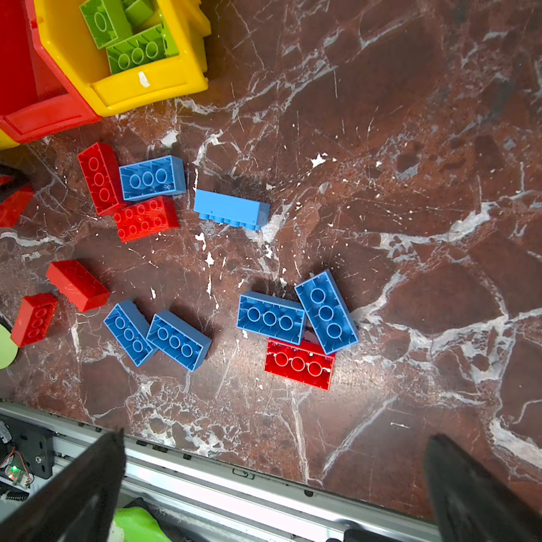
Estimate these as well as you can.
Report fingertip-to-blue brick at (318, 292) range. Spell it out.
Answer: nineteen centimetres
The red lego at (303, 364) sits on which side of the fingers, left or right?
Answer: right
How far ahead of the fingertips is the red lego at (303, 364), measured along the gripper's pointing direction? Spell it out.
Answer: sixteen centimetres
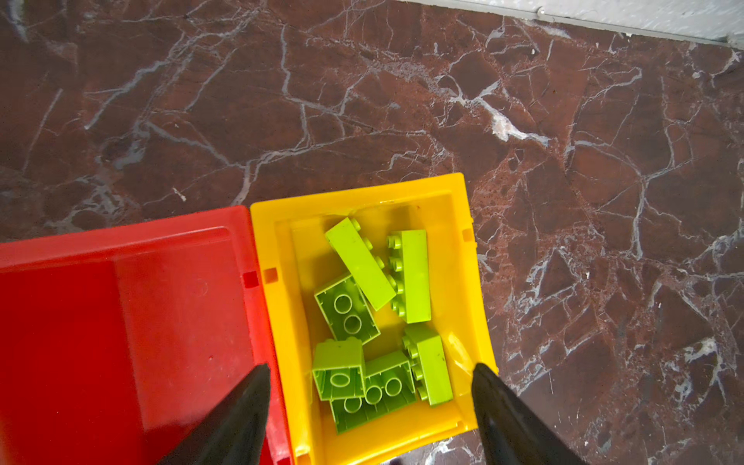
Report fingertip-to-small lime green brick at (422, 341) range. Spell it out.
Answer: eleven centimetres
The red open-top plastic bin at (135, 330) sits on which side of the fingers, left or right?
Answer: left
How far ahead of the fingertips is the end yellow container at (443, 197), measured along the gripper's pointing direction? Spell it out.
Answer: nine centimetres
